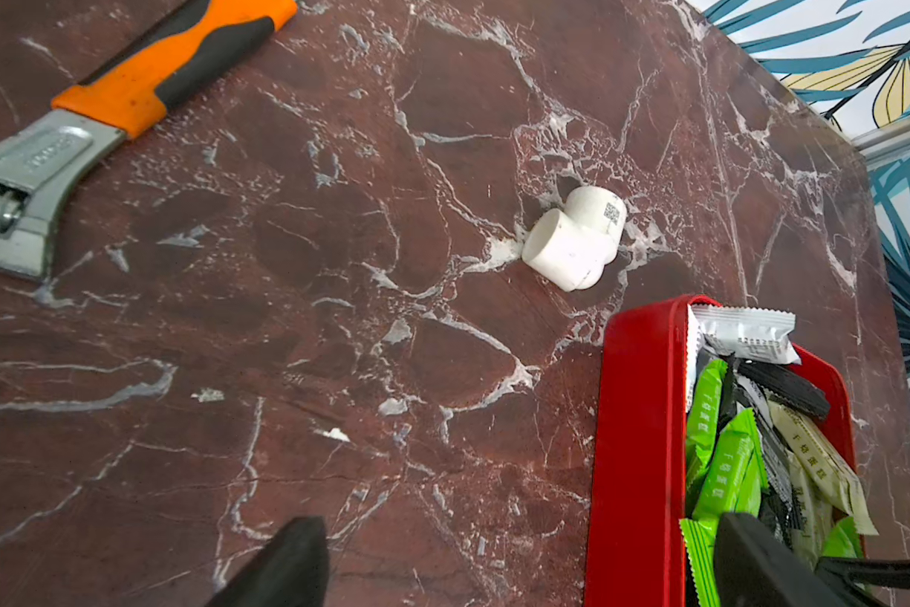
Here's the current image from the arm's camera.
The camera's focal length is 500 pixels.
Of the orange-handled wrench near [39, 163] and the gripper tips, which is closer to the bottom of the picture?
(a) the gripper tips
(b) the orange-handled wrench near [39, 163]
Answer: (a)
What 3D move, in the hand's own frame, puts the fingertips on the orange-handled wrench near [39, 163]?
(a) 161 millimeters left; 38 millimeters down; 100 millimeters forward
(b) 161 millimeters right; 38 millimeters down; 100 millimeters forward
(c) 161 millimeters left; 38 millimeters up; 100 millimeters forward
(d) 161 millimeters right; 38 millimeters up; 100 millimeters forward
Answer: (c)
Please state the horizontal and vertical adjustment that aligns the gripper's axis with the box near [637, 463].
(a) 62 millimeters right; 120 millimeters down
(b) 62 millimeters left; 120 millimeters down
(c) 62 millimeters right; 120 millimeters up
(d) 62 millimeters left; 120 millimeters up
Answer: (a)
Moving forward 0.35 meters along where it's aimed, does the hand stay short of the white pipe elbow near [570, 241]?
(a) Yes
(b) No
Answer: (b)
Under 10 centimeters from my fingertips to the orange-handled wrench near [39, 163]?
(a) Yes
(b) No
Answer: (b)
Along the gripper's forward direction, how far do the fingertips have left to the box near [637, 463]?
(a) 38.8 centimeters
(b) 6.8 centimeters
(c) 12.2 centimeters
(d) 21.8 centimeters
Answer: (c)
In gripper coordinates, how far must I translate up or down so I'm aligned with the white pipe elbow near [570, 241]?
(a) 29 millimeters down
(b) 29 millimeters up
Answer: (a)
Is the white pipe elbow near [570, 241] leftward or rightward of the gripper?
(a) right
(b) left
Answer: (a)
